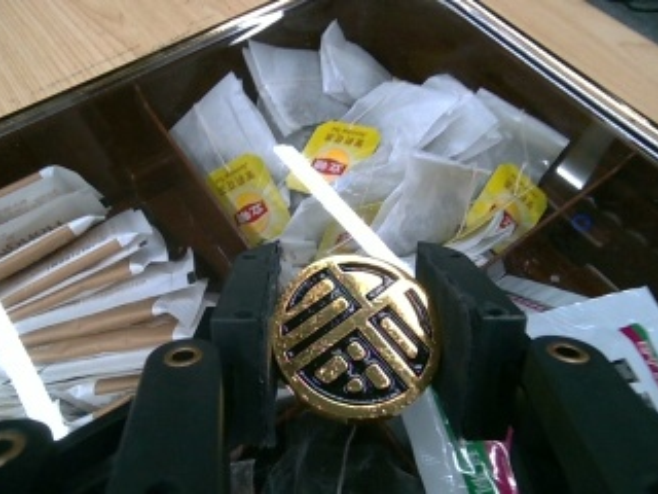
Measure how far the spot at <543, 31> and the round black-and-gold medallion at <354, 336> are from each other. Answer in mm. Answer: 280
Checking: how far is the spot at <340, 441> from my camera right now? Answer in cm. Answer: 11.1
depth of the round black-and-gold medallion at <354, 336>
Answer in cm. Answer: 7.8
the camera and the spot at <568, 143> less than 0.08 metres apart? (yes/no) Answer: No.
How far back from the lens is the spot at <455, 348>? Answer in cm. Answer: 7.8
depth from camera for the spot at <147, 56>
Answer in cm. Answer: 16.1
